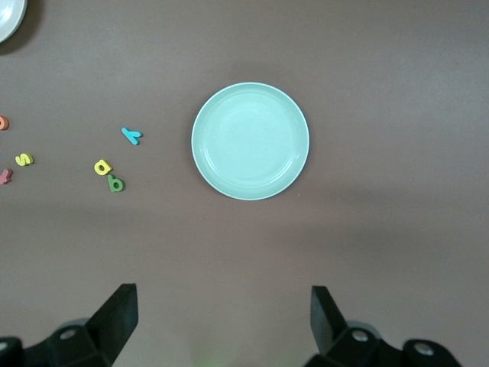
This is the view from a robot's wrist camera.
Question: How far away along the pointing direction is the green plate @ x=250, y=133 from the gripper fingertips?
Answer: Approx. 36.5 centimetres.

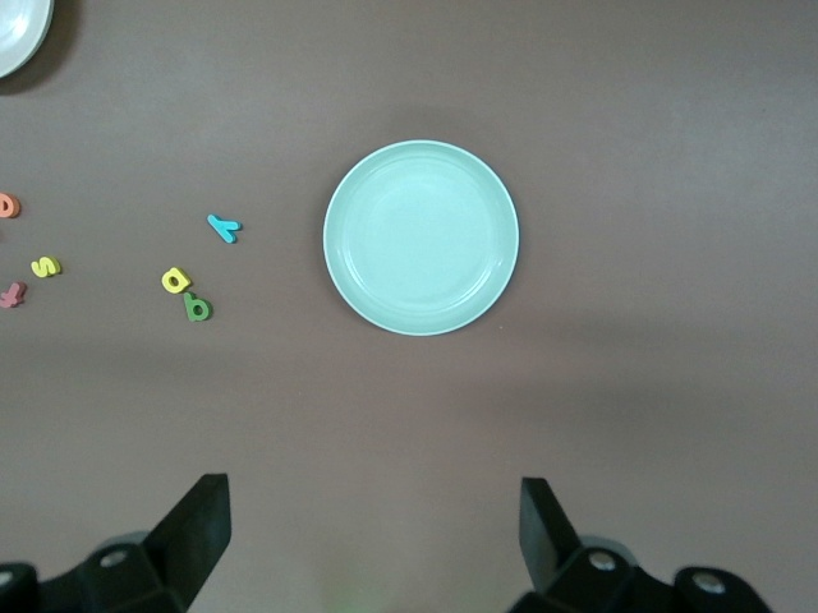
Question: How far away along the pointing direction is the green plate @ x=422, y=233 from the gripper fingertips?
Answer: Approx. 37.1 centimetres.

